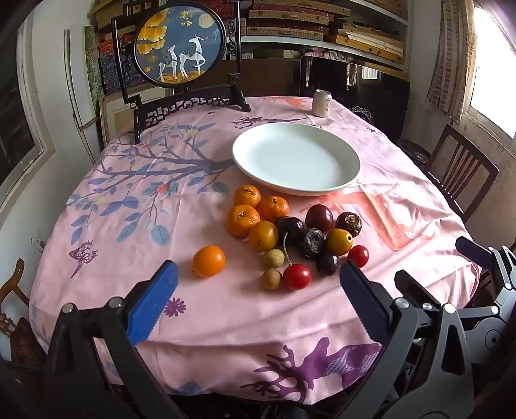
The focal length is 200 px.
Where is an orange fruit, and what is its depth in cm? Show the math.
Location: (242, 217)
Opposite edges: (230, 233), (251, 207)
Size in pixels = √((251 − 230)² + (233 − 207)²) = 33 px
True size ≈ 4.5 cm
Distance from the camera = focal length × true size / size in pixels = 200 × 4.5 / 33 = 27.3 cm
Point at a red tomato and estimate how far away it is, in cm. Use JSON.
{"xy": [359, 253], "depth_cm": 22.0}
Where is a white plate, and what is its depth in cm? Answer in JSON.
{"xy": [294, 159], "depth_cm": 39.5}
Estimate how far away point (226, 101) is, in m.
0.639
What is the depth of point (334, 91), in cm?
114.7
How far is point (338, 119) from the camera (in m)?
0.598
